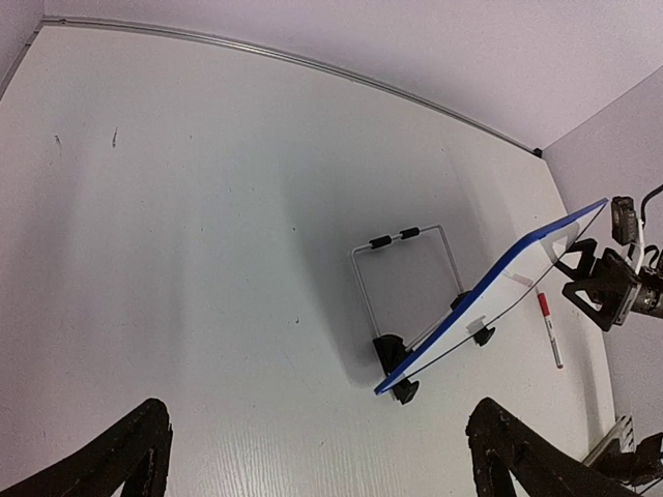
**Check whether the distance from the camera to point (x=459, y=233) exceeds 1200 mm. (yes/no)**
No

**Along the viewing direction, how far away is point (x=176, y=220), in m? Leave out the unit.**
0.311

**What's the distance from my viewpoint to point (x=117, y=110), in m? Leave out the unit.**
0.324

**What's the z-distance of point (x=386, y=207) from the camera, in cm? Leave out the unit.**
44.2

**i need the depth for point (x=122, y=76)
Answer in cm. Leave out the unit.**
34.2

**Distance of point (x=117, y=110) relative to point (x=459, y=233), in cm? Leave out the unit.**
47.7

